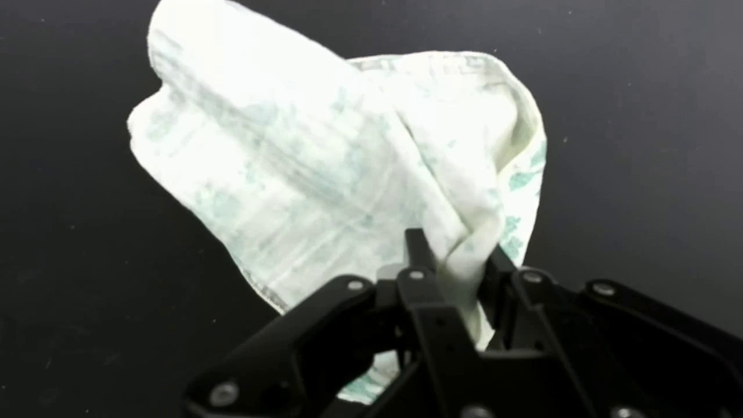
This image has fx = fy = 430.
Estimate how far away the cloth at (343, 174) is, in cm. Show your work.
True span ≈ 18.0 cm
Edges: (129, 131), (535, 214)
Apparent span = √((535 − 129)² + (214 − 131)²) = 414 px
Distance from the camera = focal length × true span / apparent span = 430 × 18.0 / 414 = 18.7 cm
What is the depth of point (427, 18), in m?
0.192
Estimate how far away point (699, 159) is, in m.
0.220
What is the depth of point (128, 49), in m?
0.188
